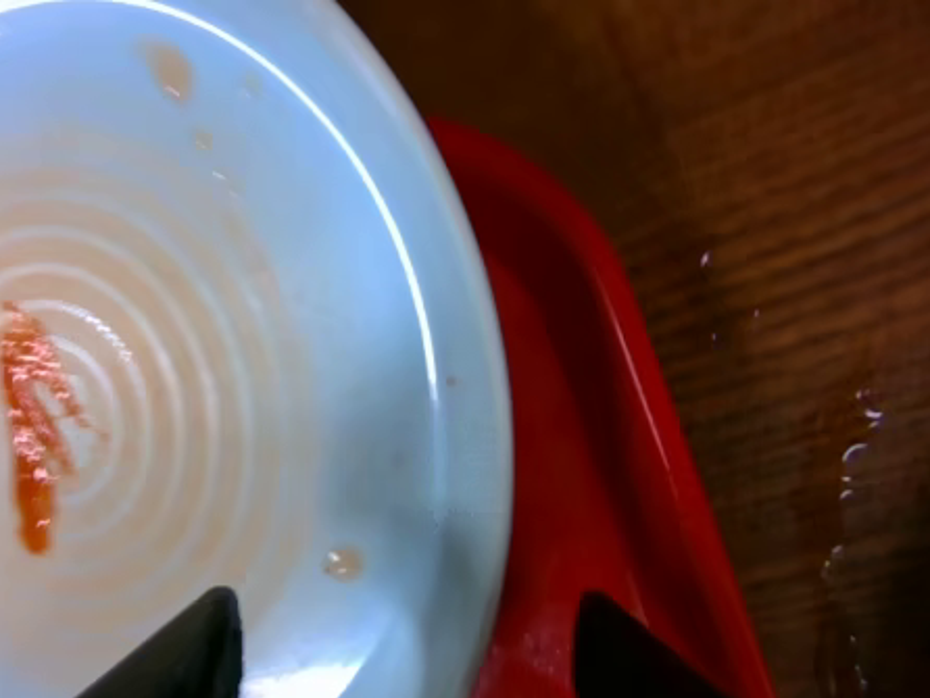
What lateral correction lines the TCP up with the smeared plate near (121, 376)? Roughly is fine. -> Left: 2 inches
